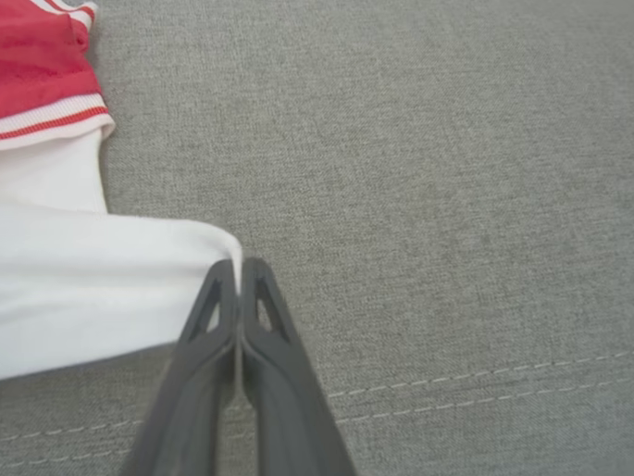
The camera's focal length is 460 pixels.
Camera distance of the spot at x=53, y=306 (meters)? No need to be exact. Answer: 0.12 meters
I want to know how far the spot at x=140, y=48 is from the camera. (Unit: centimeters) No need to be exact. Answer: 19 centimeters
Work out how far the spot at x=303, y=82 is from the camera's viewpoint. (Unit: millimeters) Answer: 188 millimeters
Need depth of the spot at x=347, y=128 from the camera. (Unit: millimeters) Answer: 178 millimeters
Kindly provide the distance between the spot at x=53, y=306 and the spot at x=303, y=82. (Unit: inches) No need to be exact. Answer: 5 inches
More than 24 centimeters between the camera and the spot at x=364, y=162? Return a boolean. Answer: false
